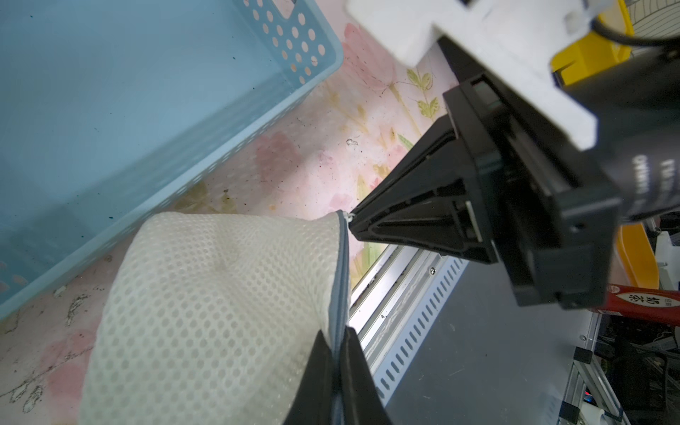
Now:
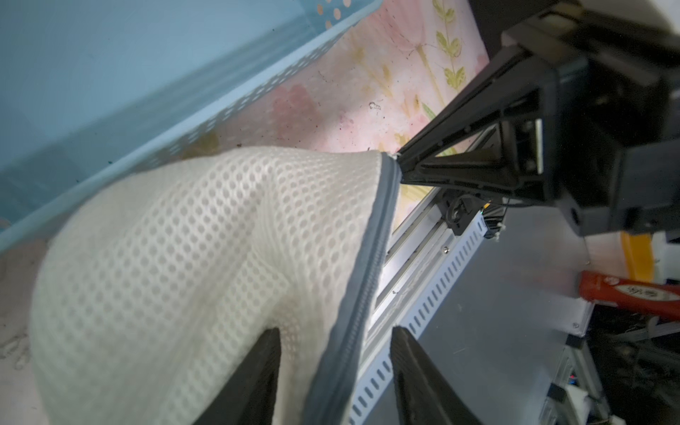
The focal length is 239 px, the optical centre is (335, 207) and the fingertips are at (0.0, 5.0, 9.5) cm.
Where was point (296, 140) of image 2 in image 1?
[278, 181]
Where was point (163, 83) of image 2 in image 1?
[157, 145]
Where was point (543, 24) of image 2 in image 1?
[473, 94]
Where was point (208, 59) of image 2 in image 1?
[196, 119]
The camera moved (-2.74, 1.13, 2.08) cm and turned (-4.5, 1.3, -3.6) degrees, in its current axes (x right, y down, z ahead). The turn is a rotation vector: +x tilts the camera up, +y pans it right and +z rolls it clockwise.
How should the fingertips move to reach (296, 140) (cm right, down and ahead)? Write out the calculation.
In image 1: (278, 181)
Lens distortion: small
With the camera's turn undone = (278, 181) rotated by (4.5, -1.3, 3.6) degrees = (274, 158)
Parallax in x = 274 - 296 = -22 px
Pixels from centre = 274 - 335 = -61 px
Depth = (focal length * move right - pixels from centre * move ahead) / parallax = (239 * (-2.74) - (-61) * 2.08) / (-22) = (-654.86 - (-126.88)) / (-22) = -527.98 / (-22) = 24.0 cm
Right of the camera: about -3.9 cm
Down from the camera: about -6.2 cm
From the fingertips = (right, down, depth) - fingertips = (-3.9, -6.2, 24.0) - (0.0, 5.0, 9.5) = (-3.9, -11.2, 14.5) cm
Would the fingertips close on that exact spot? no
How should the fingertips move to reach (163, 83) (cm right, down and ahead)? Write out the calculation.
In image 1: (157, 145)
Lens distortion: small, but non-square pixels can throw off triangulation
Depth: about 18.7 cm
Right of the camera: about -13.5 cm
Down from the camera: about -9.0 cm
From the fingertips = (right, down, depth) - fingertips = (-13.5, -9.0, 18.7) - (0.0, 5.0, 9.5) = (-13.5, -14.0, 9.2) cm
Would the fingertips close on that exact spot? no
